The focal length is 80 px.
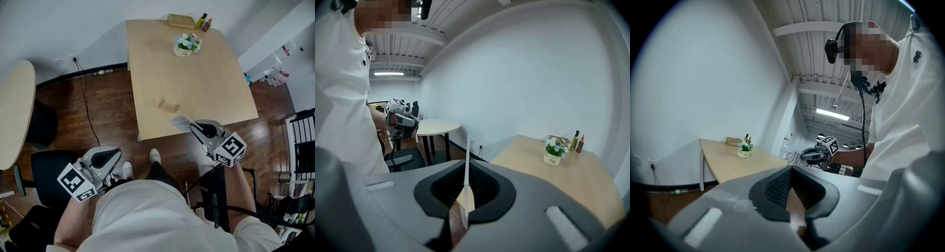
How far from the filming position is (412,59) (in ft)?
7.366

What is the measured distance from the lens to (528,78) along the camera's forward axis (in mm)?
771

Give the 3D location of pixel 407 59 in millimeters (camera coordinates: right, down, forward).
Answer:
(-2601, -2641, 2100)

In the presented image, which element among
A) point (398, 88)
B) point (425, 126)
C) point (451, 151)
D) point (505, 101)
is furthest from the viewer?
point (398, 88)

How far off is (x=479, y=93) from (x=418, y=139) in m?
2.426

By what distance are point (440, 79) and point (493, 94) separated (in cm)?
180.2

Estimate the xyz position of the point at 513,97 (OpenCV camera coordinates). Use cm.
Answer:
(52.9, -35.8, 94.9)

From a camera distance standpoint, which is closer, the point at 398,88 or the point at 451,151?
the point at 451,151

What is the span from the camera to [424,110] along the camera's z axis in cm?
358.1

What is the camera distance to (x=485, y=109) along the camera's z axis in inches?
50.65

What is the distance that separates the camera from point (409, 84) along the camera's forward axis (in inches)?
143.21

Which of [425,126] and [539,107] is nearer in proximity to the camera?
[539,107]

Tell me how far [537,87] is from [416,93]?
539.5 centimetres

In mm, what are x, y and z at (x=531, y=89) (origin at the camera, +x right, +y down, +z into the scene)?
(688, -411, 780)

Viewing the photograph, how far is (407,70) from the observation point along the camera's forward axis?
10.814 feet

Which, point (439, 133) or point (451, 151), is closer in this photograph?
point (439, 133)

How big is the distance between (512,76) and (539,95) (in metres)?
0.397

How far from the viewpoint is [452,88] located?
1770 mm

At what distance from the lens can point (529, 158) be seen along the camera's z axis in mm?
541

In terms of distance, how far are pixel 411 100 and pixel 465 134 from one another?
443.6cm

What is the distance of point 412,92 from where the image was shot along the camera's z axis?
3.914m

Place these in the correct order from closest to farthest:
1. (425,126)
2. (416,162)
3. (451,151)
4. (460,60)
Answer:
(416,162), (425,126), (460,60), (451,151)

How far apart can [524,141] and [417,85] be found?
5440 millimetres
